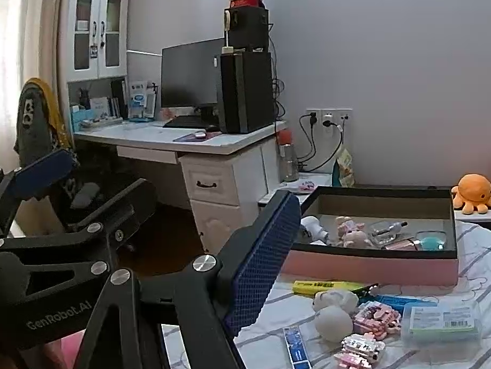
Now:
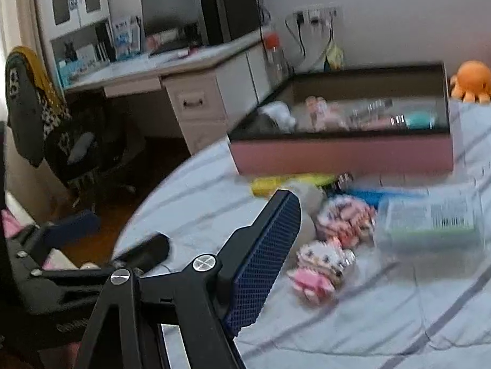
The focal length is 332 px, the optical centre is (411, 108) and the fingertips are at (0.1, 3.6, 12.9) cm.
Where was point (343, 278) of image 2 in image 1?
[377, 360]
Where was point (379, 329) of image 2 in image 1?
out of view
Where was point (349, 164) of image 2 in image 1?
[376, 277]
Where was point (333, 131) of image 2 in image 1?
[360, 247]
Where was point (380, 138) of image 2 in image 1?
[400, 256]
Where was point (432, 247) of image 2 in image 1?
[443, 340]
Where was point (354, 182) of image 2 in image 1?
[380, 290]
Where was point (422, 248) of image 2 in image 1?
[436, 340]
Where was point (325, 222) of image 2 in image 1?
[361, 320]
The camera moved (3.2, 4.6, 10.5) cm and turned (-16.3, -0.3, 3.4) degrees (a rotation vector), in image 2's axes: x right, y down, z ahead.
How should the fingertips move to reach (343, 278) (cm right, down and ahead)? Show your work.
In image 1: (377, 360)
Lens distortion: large, but it has little effect on this depth
Without the rotation = (377, 360) rotated by (16.3, 0.3, -3.4) degrees = (394, 236)
Shift in x = 394 − 343 = 51 px
Pixels from centre = 394 − 411 = -17 px
Depth = (focal length × move right − pixels from centre × move ahead) ÷ shift = (332 × 3.2 − (-17) × 10.5) ÷ 51 = (1062.4 − (-178.5)) ÷ 51 = 1240.9 ÷ 51 = 24.3 cm
Right of the camera ≈ -5.6 cm
Down from the camera ≈ 14.0 cm
From the fingertips = (right, down, depth) − fingertips = (-5.6, 14.0, 24.3) − (0.1, 3.6, 12.9) = (-5.7, 10.4, 11.4) cm
Between the fingers? no
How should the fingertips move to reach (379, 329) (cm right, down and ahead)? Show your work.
In image 1: out of view, so can't triangulate
Depth by eye ≈ 19.3 cm
Right of the camera ≈ -2.2 cm
Down from the camera ≈ 15.4 cm
From the fingertips = (right, down, depth) − fingertips = (-2.2, 15.4, 19.3) − (0.1, 3.6, 12.9) = (-2.3, 11.8, 6.4) cm
Between the fingers? no
